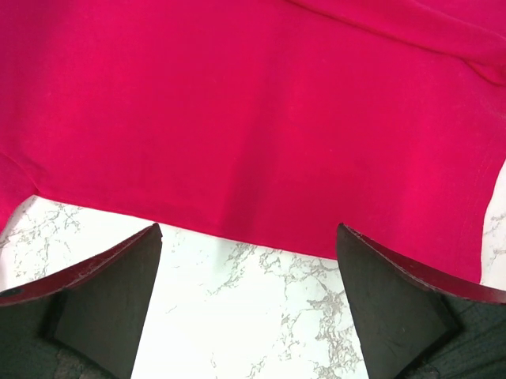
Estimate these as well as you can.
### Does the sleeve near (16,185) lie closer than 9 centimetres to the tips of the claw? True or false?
false

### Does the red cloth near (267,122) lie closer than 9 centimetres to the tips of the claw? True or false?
false

